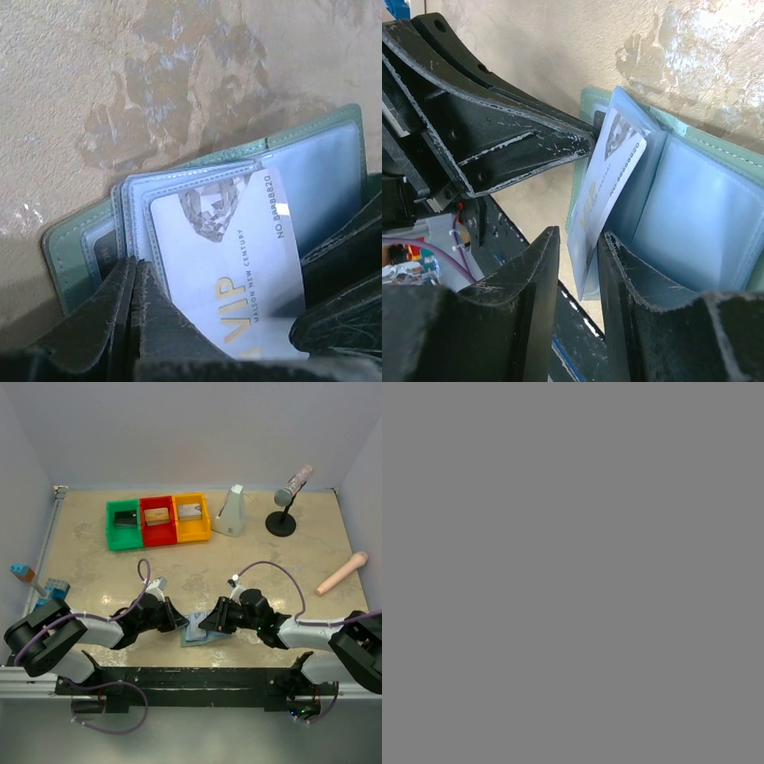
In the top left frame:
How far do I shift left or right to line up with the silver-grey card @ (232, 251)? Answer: 3.6 centimetres right
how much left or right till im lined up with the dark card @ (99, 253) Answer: 1.2 centimetres left
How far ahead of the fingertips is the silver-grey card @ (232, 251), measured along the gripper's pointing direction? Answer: 0.9 centimetres
